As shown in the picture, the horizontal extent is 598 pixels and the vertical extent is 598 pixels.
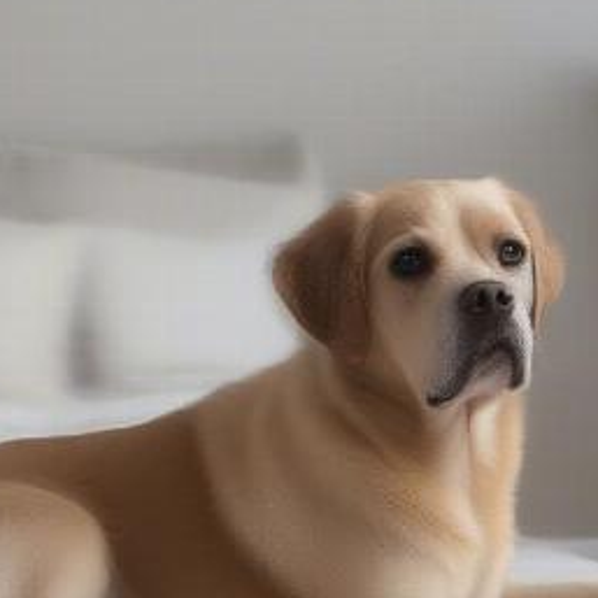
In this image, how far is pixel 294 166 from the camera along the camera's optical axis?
3985 mm

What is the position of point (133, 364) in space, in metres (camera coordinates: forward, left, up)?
(3.58, 0.29, -0.11)

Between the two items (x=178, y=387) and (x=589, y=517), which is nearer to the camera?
(x=178, y=387)

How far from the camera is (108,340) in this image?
357 cm

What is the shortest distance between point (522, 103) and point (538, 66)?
0.27 ft

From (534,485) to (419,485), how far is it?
7.05 ft

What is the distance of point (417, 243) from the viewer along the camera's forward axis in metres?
2.13

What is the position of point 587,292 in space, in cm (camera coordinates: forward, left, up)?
(425, -60, 1)

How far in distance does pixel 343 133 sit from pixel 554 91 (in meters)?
0.47

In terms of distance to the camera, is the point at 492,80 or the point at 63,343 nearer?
the point at 63,343

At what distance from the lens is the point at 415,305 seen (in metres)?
2.12

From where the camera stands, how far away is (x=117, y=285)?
3658 millimetres

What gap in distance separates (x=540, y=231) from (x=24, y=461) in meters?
0.63

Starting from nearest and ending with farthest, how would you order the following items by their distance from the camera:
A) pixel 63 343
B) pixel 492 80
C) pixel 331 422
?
pixel 331 422, pixel 63 343, pixel 492 80

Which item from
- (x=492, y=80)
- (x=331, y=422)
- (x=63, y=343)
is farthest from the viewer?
(x=492, y=80)

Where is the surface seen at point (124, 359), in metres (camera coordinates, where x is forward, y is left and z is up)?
(3.57, 0.31, -0.11)

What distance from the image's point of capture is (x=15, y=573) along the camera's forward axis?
2.09 metres

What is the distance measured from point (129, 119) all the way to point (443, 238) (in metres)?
1.82

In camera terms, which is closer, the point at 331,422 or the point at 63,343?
the point at 331,422

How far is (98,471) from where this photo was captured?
225 centimetres

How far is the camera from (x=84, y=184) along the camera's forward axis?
3795mm

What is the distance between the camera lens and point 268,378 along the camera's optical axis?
2308mm

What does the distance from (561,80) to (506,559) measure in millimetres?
2105
